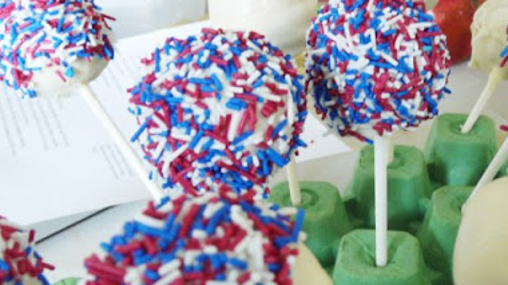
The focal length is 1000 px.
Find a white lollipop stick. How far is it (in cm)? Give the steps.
Location: (381, 200)
Edge pixels: (380, 266), (381, 138)
Size in the image = √((381 − 380)² + (266 − 138)²) = 128 px
Real size ≈ 3.4 cm
Distance from the camera = focal length × real size ÷ size in the image = 1000 × 3.4 ÷ 128 = 26.6 cm
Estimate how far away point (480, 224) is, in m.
0.206
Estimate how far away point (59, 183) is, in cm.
35.7
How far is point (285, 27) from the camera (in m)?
0.289
